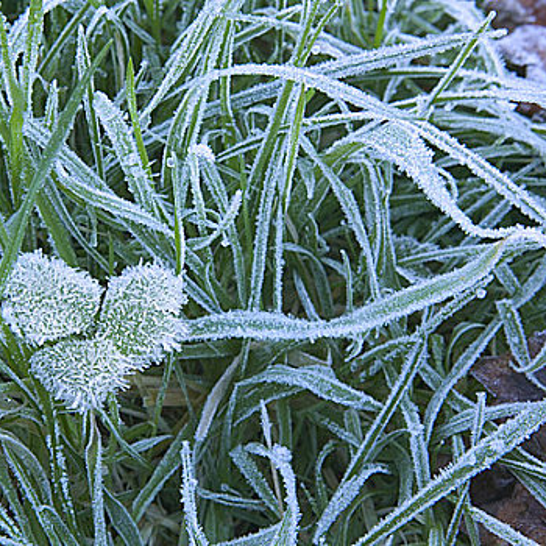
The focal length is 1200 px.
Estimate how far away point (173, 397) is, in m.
0.238
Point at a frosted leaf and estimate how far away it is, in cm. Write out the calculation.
Location: (49, 298)
Edge pixels: (3, 294), (97, 304)
Apparent span = sqrt((97 - 3)**2 + (304 - 294)**2) = 95 px
Real span ~ 1.6 cm
Depth = focal length * real span / apparent span = 1200 * 1.6 / 95 = 20.2 cm
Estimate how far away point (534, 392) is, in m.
0.245
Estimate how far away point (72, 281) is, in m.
0.205
